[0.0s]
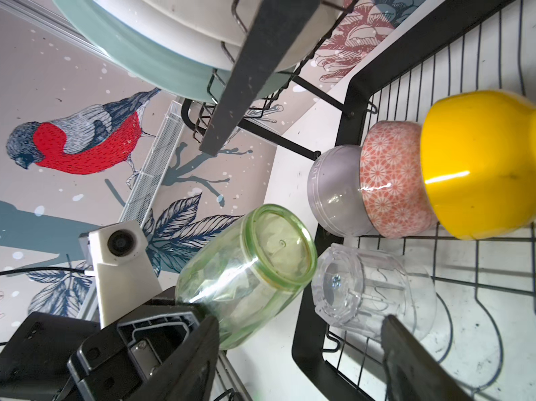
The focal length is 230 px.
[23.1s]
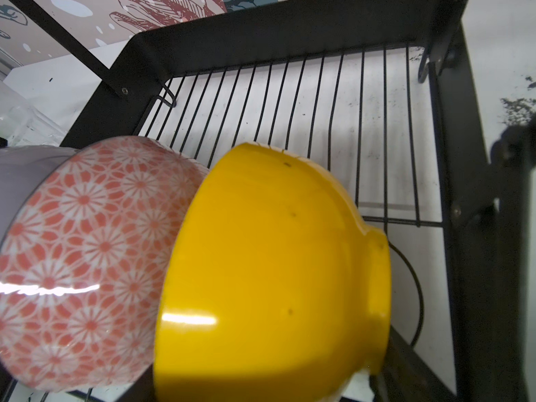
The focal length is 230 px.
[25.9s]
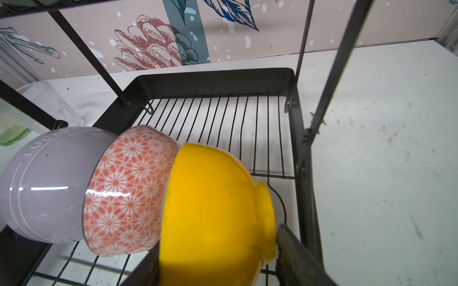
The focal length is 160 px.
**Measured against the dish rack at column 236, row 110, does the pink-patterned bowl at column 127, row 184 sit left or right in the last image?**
left

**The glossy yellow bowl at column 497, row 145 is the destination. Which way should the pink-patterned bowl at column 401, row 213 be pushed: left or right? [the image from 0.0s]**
right

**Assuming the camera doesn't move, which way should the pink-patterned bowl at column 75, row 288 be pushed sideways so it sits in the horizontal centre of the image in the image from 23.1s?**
right

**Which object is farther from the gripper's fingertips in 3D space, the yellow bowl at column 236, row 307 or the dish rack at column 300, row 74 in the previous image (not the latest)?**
the dish rack

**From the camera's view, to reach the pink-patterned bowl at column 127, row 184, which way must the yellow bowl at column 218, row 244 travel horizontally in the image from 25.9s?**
left

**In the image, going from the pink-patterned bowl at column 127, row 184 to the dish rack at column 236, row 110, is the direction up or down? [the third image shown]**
up

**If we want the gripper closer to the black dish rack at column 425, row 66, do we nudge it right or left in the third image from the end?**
right

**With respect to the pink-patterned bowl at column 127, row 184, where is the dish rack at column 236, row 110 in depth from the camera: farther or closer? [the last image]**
farther

